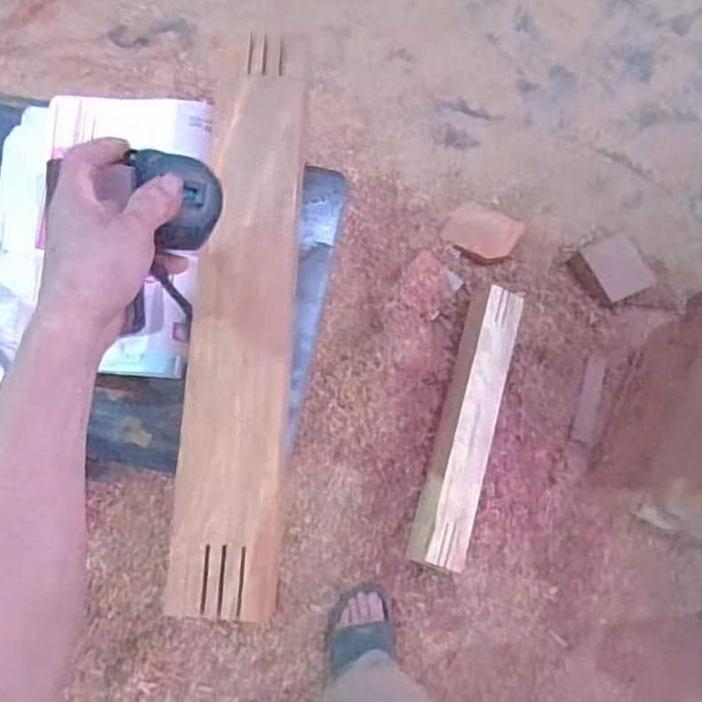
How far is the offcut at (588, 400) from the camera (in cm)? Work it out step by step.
Edges: (598, 356), (580, 443)
True span ≈ 17.9 cm
Span in pixels = √((598 − 580)² + (443 − 356)²) = 89 px
Focal length ≈ 650 px
Distance from the camera = focal length × true span ÷ span in pixels = 650 × 17.9 ÷ 89 = 130.7 cm
